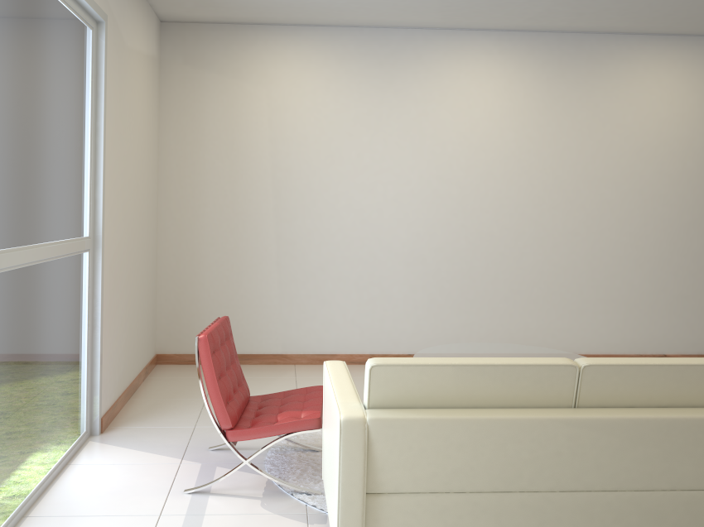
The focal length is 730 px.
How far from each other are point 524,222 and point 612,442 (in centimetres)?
448

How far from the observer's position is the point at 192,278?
680 centimetres

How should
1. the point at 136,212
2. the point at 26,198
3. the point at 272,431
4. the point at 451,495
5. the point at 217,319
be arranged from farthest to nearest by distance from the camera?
the point at 136,212 > the point at 217,319 > the point at 272,431 > the point at 26,198 > the point at 451,495

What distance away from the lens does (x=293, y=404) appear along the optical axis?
13.6 ft

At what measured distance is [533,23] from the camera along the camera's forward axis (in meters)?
6.66

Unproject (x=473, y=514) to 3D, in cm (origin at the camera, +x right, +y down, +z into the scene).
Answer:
(44, 91, 279)

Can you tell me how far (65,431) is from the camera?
165 inches

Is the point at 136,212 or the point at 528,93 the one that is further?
the point at 528,93

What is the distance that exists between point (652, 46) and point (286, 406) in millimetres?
5240

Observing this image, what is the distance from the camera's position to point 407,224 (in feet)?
22.8

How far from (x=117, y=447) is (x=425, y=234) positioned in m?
3.54

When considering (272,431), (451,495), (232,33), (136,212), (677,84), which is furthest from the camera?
(677,84)

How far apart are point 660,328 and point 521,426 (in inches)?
202

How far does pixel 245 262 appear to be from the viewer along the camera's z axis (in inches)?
269

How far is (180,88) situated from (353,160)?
1750mm

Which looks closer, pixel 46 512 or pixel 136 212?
pixel 46 512

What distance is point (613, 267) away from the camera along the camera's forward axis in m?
7.18

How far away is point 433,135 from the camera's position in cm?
691

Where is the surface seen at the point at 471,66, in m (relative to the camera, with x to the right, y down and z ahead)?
(1.14, -1.88, 6.90)

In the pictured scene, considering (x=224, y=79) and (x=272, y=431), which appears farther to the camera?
(x=224, y=79)

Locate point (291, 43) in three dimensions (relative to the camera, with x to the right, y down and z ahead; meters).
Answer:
(-0.57, -2.06, 6.72)

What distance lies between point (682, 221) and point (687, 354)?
129cm

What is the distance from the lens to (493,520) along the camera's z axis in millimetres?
2806
